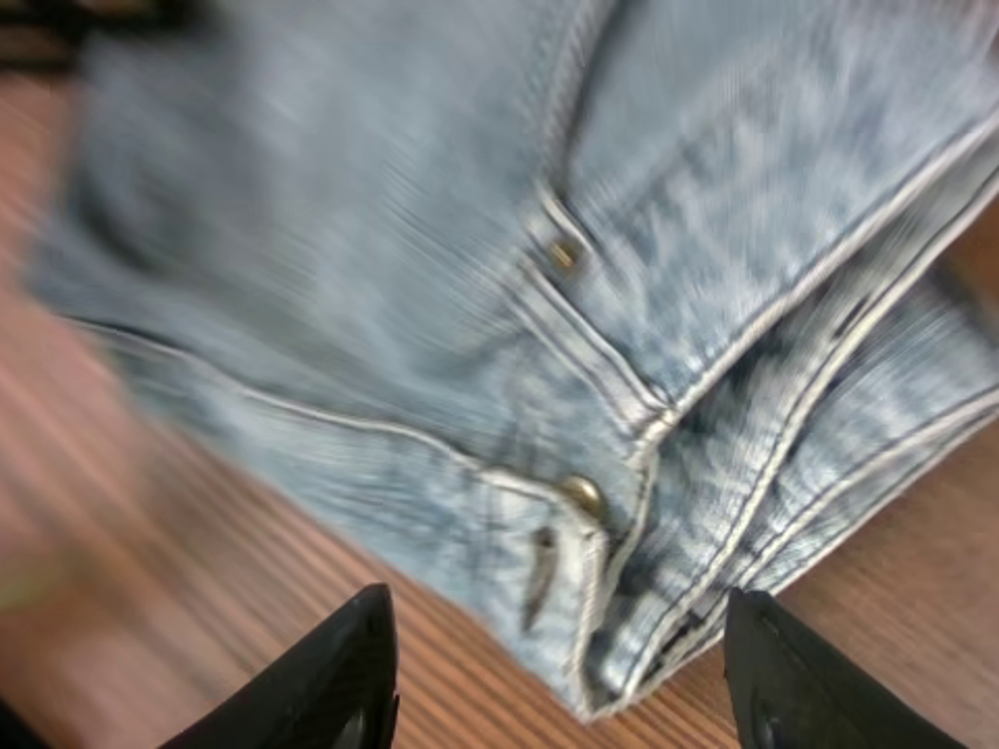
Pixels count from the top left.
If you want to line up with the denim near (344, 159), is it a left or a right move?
left
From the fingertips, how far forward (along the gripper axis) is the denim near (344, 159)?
0.173 m
